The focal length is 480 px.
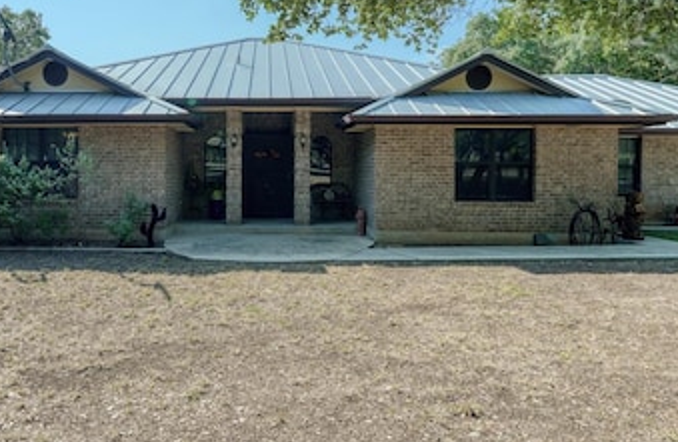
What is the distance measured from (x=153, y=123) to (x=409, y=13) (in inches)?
236

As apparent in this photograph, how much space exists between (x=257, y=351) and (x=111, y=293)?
320cm

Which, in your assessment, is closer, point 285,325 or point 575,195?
point 285,325

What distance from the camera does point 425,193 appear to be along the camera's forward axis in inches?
455

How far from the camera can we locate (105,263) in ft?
29.5

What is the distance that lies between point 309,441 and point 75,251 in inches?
335

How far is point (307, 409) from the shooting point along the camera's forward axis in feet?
13.1

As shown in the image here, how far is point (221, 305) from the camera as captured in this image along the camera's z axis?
667 centimetres

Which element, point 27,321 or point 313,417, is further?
point 27,321

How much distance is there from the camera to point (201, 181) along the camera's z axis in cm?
1423

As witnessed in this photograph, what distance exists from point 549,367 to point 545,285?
139 inches

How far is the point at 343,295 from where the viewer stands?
7.40 meters

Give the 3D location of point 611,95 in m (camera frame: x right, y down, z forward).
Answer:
(8.32, -4.09, 15.99)

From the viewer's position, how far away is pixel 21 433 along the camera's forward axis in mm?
3431

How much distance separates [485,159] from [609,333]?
6238 millimetres

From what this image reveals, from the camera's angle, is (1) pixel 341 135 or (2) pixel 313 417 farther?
(1) pixel 341 135

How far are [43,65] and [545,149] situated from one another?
41.1 ft

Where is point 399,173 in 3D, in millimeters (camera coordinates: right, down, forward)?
(1280, -1194, 11417)

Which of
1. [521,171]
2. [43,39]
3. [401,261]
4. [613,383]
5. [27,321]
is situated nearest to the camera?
[613,383]

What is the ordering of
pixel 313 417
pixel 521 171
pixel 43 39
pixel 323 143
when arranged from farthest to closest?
pixel 43 39 > pixel 323 143 > pixel 521 171 > pixel 313 417

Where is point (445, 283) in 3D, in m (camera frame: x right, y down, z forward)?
(1.63, 0.93, 8.36)

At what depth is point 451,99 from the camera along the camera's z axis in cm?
1176

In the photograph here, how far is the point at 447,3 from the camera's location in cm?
862
